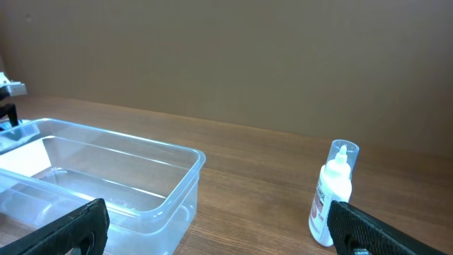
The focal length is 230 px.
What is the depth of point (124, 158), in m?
0.362
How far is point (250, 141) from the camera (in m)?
0.568
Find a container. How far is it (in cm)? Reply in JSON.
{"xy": [71, 163], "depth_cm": 40.7}
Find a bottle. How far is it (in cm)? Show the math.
Pixel: (334, 187)
Edges: (316, 188), (349, 196)
Size in pixels = √((349 - 316)² + (196 - 188)²) = 34 px
Actual size ≈ 4.0 cm
Depth = focal length × actual size / size in pixels = 230 × 4.0 / 34 = 27.1 cm
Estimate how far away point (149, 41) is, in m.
0.637
